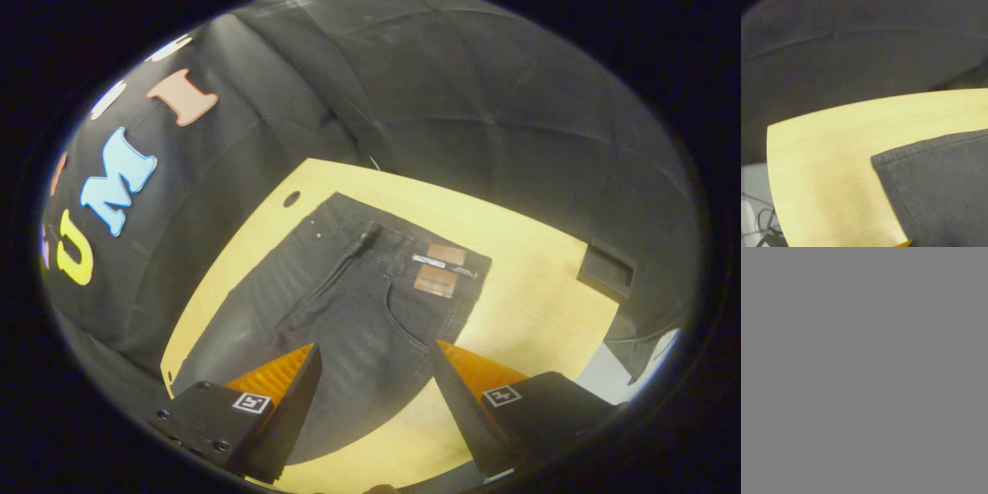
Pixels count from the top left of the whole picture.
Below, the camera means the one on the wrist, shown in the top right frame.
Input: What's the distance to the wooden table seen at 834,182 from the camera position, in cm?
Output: 27.2 cm
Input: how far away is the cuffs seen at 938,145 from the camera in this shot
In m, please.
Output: 0.293 m
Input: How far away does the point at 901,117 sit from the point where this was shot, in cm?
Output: 34.4 cm
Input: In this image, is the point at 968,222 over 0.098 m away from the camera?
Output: yes
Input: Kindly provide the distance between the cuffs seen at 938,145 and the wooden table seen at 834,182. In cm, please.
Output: 17.5 cm
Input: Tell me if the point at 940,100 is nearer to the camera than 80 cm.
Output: yes
